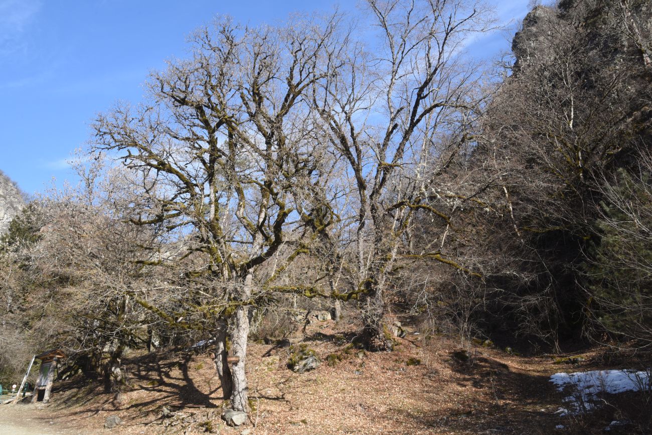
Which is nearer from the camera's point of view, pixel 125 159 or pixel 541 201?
pixel 125 159

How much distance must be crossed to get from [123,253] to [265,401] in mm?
6345

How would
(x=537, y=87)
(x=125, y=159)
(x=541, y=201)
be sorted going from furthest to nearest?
(x=537, y=87)
(x=541, y=201)
(x=125, y=159)

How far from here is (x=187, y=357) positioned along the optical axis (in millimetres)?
17734

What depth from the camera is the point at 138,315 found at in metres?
12.2

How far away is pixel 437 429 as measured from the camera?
30.7 ft

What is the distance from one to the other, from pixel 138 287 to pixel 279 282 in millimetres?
4241

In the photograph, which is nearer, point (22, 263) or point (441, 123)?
point (441, 123)

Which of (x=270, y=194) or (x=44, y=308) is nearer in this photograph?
(x=270, y=194)

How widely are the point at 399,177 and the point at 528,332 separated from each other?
7023mm

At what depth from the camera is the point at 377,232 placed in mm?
14594

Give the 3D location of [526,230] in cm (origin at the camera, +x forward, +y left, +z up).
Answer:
(1622, -773, -50)

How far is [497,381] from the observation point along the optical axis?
11.8m

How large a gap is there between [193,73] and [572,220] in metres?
12.7

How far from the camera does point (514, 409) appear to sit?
984 centimetres

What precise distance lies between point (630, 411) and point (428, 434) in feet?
12.5

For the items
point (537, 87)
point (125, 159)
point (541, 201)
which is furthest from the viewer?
point (537, 87)

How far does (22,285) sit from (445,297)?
21.1 metres

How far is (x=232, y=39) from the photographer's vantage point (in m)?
11.9

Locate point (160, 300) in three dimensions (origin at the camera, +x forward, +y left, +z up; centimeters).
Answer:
(957, 375, -188)

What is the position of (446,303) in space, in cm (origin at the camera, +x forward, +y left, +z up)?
(1677, -478, -343)

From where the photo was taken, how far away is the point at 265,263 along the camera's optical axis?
15.9m

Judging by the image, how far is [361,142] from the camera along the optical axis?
15.3 metres
